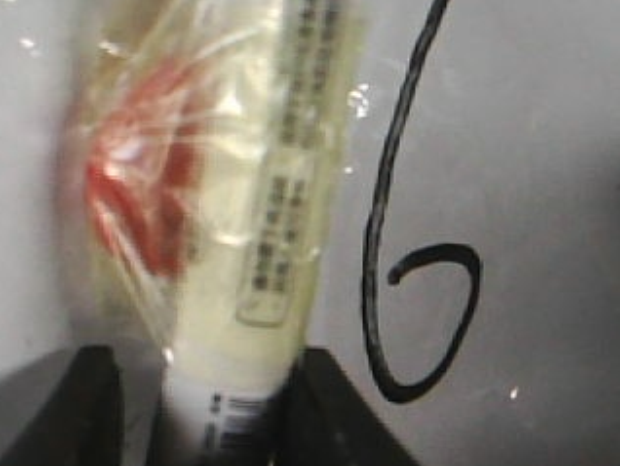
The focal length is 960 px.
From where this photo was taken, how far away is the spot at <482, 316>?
18 centimeters
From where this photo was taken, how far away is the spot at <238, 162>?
10 centimeters
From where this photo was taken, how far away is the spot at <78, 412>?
9 centimeters
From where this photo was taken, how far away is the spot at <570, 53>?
18 centimeters
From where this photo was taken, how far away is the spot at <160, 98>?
11 centimeters
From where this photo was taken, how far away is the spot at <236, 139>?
10 centimeters
